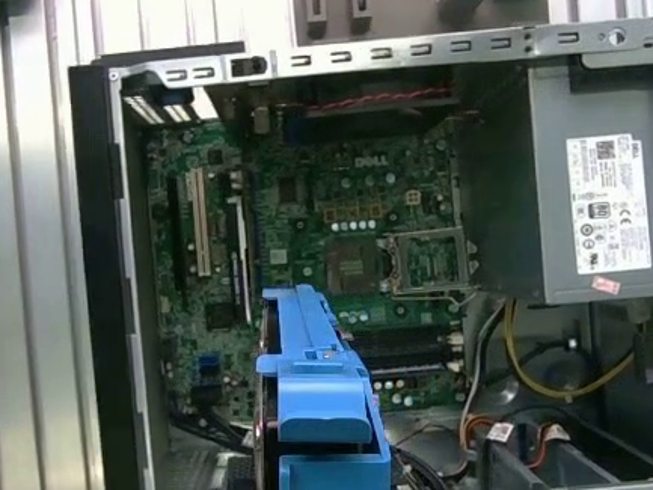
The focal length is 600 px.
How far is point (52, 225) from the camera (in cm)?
50.9
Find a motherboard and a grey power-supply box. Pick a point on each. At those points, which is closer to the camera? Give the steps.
Motherboard: at (284, 204), depth ≈ 48.5 cm
Grey power-supply box: at (569, 169), depth ≈ 34.0 cm
Comparison: 34.0 < 48.5
Closer to the camera: grey power-supply box
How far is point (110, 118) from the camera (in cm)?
33.3
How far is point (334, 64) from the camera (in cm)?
32.6
